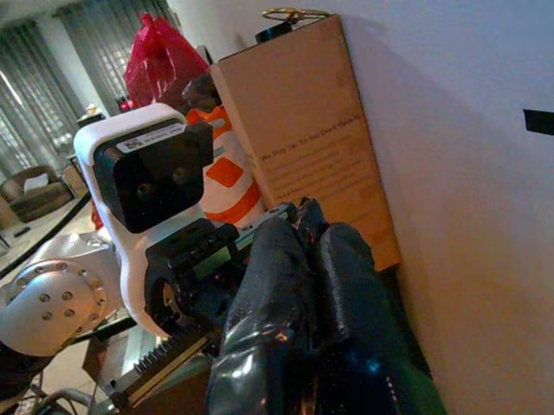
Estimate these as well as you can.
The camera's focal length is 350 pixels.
**Is it more than 0.9 meters from the camera to the surface at x=423, y=291? Answer yes or no.**
no

**Which has the larger depth value, the surface at x=517, y=234 or the surface at x=454, y=258? Use a full sentence.**
Between the surface at x=517, y=234 and the surface at x=454, y=258, the object deeper in the scene is the surface at x=454, y=258.

**What is the depth value of the surface at x=502, y=145? Use a full sentence.**
The surface at x=502, y=145 appears at a camera distance of 0.296 meters.

